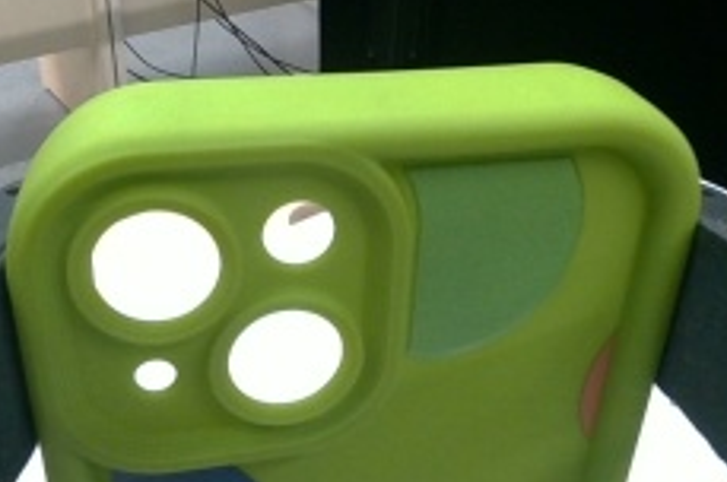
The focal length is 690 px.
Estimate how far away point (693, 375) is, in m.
0.085
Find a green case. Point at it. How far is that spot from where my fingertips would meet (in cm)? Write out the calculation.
Where the fingertips would meet: at (349, 205), depth ≈ 11.4 cm
Green case: at (344, 264), depth ≈ 7.9 cm
Forward = object depth − fingertip depth = 7.9 − 11.4 = -3.5 cm
Right of the fingertips ≈ -0.4 cm
Down from the fingertips ≈ 0.4 cm
Distance = √(forward² + right² + down²) = √((-3.5)² + (-0.4)² + 0.4²) = 3.5 cm
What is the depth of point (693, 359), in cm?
8.5
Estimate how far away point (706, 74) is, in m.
1.043
